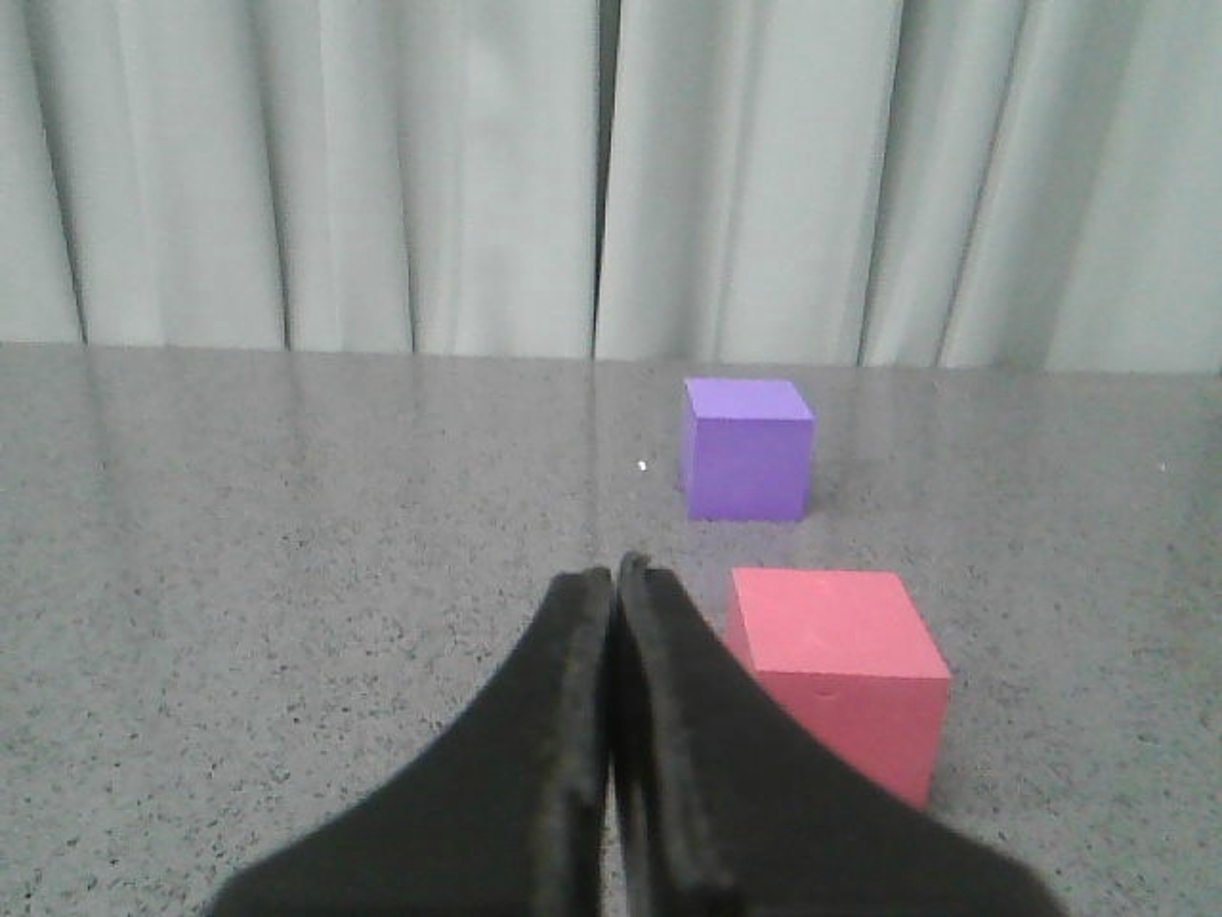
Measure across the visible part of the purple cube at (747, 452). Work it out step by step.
Physical span ≈ 7.6 cm
Endpoints: (747, 381), (747, 518)
Apparent span = 518 - 381 = 137 px
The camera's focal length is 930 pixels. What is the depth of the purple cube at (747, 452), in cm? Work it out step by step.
Distance = focal length * physical span / apparent span = 930 * 7.6 / 137 = 51.6 cm
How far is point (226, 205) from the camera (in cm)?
68.9
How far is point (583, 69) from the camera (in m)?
0.668
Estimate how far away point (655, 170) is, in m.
0.697
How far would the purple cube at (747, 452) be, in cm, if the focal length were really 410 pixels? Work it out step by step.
Distance = focal length * physical span / apparent span = 410 * 7.6 / 137 = 22.7 cm
